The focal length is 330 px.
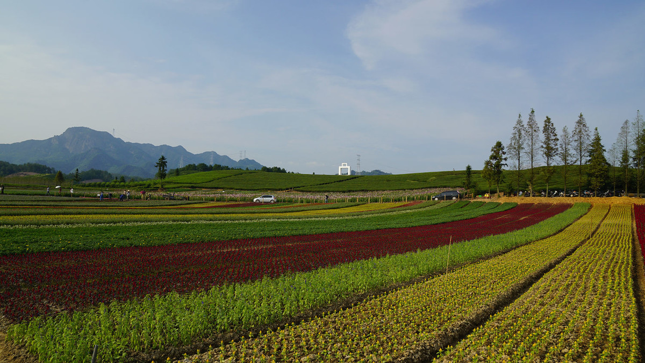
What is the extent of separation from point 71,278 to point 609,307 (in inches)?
666

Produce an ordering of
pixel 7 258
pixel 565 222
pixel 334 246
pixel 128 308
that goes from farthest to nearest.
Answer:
pixel 565 222 > pixel 334 246 > pixel 7 258 > pixel 128 308

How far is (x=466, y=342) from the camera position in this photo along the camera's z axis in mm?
7402

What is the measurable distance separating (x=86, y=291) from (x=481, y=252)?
16.7 meters

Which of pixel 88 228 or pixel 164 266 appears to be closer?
pixel 164 266

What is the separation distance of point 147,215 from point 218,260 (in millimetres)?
22858

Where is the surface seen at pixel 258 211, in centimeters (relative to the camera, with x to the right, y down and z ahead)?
(-822, 382, 4294)

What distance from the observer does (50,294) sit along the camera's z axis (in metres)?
9.78

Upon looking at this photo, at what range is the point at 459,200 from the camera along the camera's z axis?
60.0 meters

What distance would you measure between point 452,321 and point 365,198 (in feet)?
195

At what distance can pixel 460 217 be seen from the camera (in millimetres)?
37688

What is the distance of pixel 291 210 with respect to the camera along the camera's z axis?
45344 mm

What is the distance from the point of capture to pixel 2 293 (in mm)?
9859

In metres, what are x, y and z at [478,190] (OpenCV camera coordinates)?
(33.27, 1.95, 71.12)

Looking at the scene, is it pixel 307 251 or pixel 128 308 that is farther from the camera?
pixel 307 251

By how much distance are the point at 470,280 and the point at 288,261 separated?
299 inches

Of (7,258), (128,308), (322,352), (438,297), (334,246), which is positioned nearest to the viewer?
(322,352)

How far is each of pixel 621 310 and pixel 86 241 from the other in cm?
2190

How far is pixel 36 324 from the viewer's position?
7.30 m

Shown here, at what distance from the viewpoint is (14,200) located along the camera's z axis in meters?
41.6

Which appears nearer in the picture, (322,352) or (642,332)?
(322,352)

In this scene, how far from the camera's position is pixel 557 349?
714 cm

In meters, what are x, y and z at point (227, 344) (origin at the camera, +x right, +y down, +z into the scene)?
(-2.03, 3.48, 7.09)
